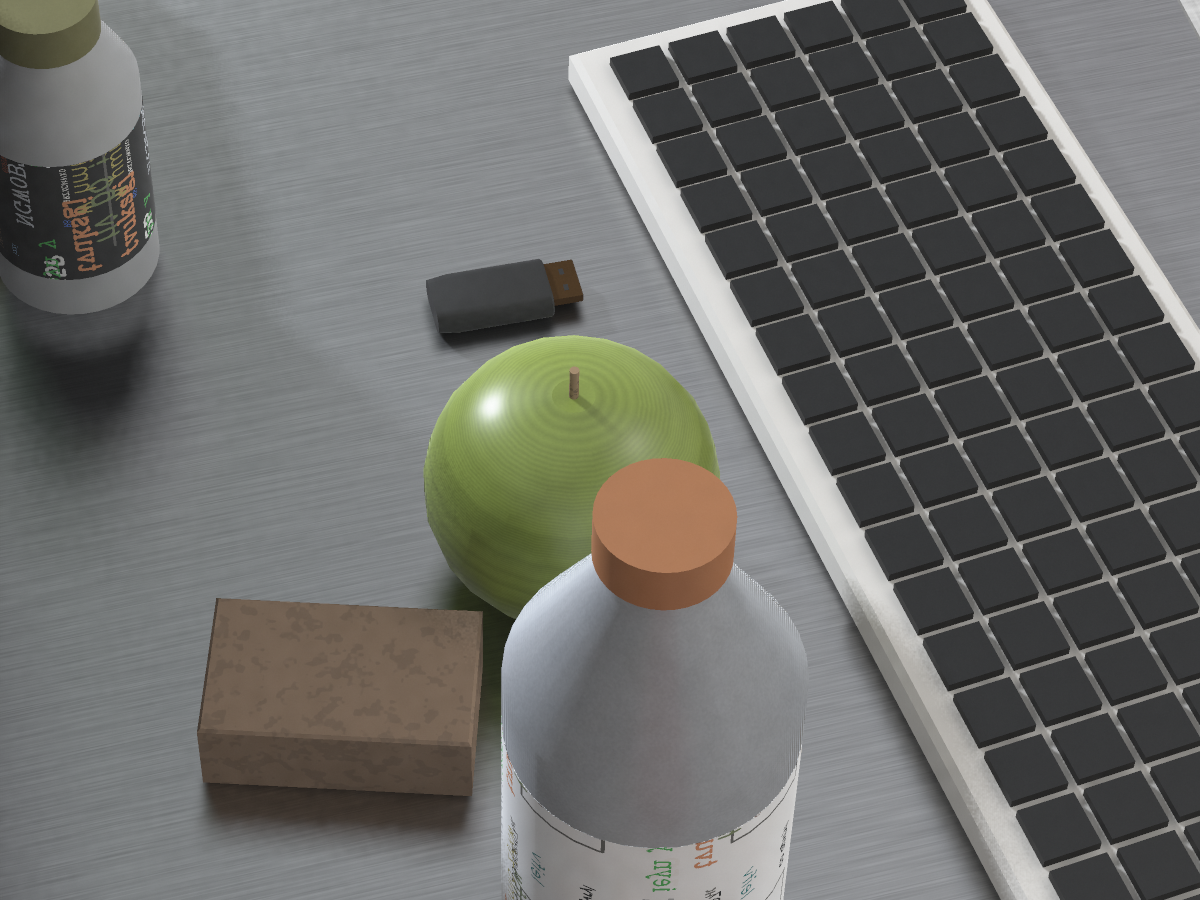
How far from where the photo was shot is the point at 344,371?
975 millimetres

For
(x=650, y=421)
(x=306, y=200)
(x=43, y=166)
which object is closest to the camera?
(x=650, y=421)

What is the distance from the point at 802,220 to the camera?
0.99 metres

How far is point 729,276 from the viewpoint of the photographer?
0.98 meters

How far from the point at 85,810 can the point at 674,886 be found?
19.2cm

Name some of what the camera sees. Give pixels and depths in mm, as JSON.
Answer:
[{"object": "bottle", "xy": [652, 709], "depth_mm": 725}, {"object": "plug", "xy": [501, 294], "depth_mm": 983}]

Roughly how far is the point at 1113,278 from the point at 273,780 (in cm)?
28.6

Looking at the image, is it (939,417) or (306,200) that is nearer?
(939,417)

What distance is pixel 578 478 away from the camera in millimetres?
868

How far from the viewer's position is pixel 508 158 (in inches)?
40.46

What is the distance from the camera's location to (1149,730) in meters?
0.88

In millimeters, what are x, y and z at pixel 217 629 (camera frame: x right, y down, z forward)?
(-99, 46, 887)

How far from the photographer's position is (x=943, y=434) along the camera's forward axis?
3.094 ft

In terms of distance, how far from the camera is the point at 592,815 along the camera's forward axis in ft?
2.44

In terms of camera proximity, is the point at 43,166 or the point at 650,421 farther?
the point at 43,166

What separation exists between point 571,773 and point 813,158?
320mm

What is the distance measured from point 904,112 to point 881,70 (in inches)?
0.70

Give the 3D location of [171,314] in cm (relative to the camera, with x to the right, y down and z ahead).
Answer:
(-12.3, -3.9, 98.6)
